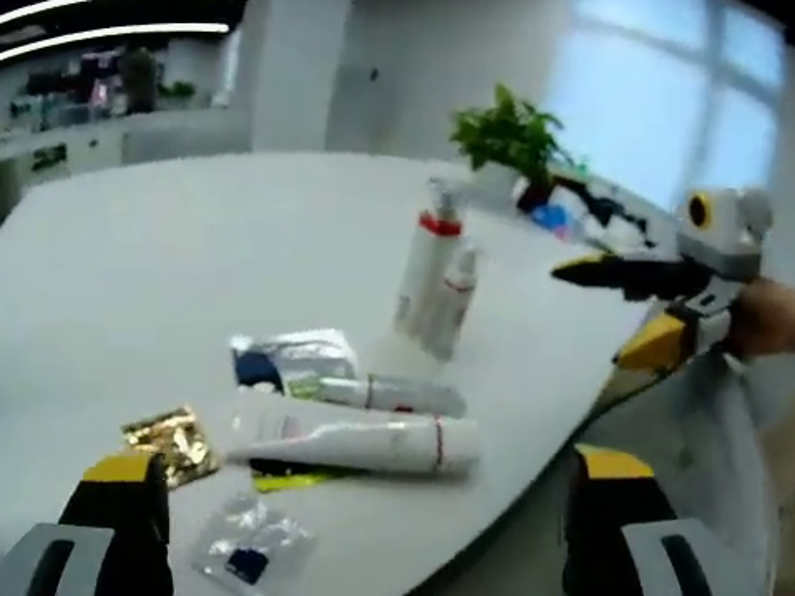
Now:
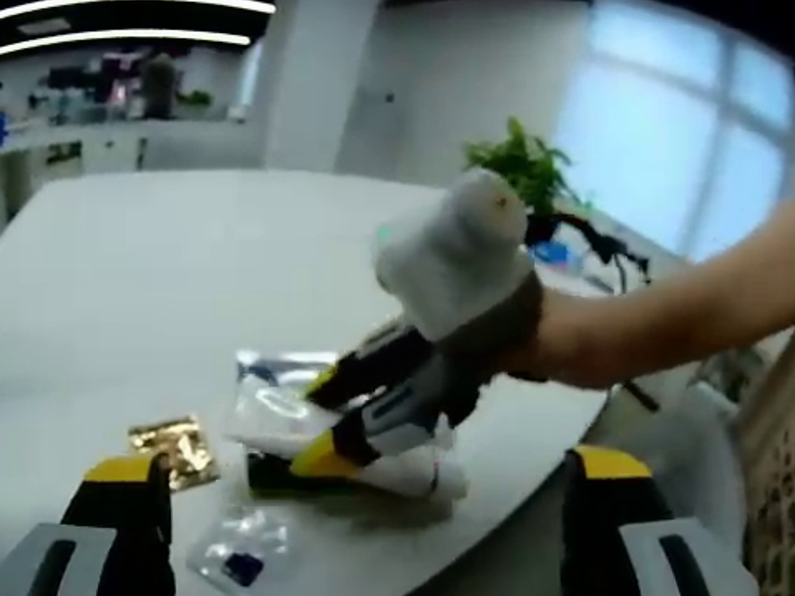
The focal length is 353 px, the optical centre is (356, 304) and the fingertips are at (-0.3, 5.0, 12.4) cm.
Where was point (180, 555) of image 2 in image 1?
[181, 554]
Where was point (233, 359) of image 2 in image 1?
[226, 346]
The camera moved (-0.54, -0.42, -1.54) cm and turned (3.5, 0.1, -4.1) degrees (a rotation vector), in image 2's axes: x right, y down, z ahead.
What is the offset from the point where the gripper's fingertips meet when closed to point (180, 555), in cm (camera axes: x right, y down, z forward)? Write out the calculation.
Same point in image 1: (181, 554)
Lens distortion: too large to triangulate
Depth by eye ≈ 16.2 cm
Right of the camera ≈ -11.3 cm
Down from the camera ≈ 16.1 cm
From the fingertips = (right, down, depth) - fingertips = (-11.3, 16.1, 16.2) - (-0.3, 5.0, 12.4) = (-11.0, 11.1, 3.8) cm
Between the fingers? no
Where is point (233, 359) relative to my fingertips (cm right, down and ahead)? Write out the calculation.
Same point in image 1: (226, 346)
Lens distortion: small
Without the rotation = (226, 346) rotated by (-3.5, -0.1, 4.1) degrees = (221, 359)
Shift in x = 221 - 233 = -12 px
Pixels from centre = 221 - 356 = -135 px
Depth = (focal length × move right - pixels from centre × move ahead) / shift = (353 × (-0.54) - (-135) × (-1.54)) / (-12) = (-190.62 - 207.9) / (-12) = -398.52 / (-12) = 33.2 cm
Right of the camera ≈ -12.2 cm
Down from the camera ≈ 5.5 cm
From the fingertips = (right, down, depth) - fingertips = (-12.2, 5.5, 33.2) - (-0.3, 5.0, 12.4) = (-11.9, 0.5, 20.8) cm
Between the fingers? no
